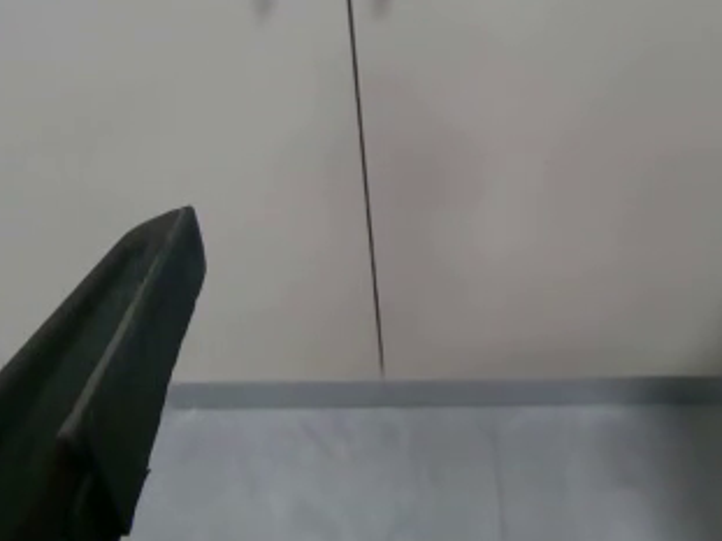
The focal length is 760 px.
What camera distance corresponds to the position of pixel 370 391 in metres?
0.83

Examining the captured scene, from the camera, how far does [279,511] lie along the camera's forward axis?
0.77m

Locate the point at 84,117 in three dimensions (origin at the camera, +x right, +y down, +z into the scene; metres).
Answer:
(-0.189, -0.106, 0.540)

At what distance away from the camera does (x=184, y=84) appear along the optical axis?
520 millimetres

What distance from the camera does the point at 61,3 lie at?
486 millimetres

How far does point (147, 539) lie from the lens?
29.87 inches

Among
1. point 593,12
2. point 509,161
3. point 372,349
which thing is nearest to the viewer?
point 593,12

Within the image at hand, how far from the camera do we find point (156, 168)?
56.8 centimetres

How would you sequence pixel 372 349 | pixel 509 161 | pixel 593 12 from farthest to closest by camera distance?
pixel 372 349
pixel 509 161
pixel 593 12

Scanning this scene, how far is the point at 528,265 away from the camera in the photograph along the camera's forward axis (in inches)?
24.42

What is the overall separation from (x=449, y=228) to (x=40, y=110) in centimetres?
30.4

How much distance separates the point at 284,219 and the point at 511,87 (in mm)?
204

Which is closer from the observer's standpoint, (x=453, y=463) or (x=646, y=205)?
(x=646, y=205)

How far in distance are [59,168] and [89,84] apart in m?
0.08

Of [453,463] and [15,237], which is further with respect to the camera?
[453,463]

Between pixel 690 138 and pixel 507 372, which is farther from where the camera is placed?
pixel 507 372

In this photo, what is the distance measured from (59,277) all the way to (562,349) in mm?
440

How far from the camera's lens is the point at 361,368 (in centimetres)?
72.2

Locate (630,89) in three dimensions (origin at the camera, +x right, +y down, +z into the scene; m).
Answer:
(0.184, -0.124, 0.504)

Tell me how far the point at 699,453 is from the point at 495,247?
0.35m

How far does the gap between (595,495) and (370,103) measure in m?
0.46

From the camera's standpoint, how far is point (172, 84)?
52.0cm

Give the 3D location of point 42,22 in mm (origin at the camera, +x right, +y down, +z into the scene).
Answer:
(-199, -156, 494)
